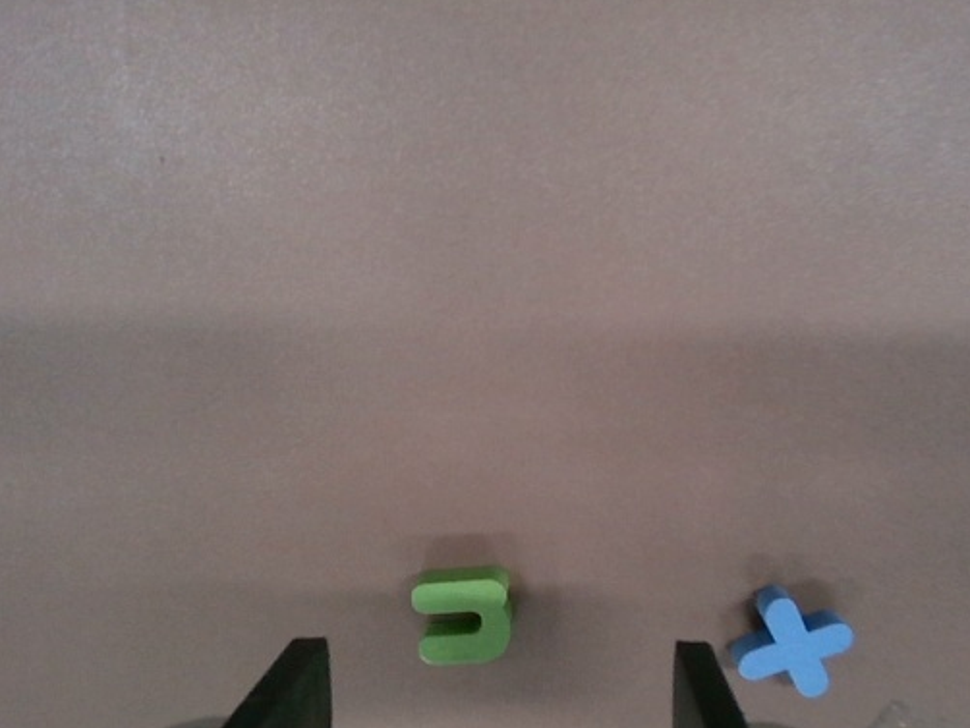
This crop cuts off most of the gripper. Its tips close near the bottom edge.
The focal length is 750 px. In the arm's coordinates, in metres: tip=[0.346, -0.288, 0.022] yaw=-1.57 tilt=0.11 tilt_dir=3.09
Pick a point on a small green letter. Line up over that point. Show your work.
Small green letter: pixel (466, 599)
Spot straight below the gripper: (506, 640)
Error right in the picture ≈ -0.009 m
Error up in the picture ≈ 0.012 m
Picture right, in the arm's axes = (cos(yaw), sin(yaw)) = (cos(-1.57), sin(-1.57)) = (0.001, -1.000)
Picture up, in the arm's axes = (-sin(yaw), cos(yaw)) = (1.000, 0.001)
Move = error right × picture right + error up × picture up = -0.009 × (0.001, -1.000) + 0.012 × (1.000, 0.001) = (0.012, 0.009) m
Target = tip + move = (0.346, -0.288) + (0.012, 0.009) = (0.358, -0.279) m
Length of the move = √(0.012² + 0.009²) = 0.015 m
Lined up already (within 0.02 m)? 0.015 < 0.02, so yes
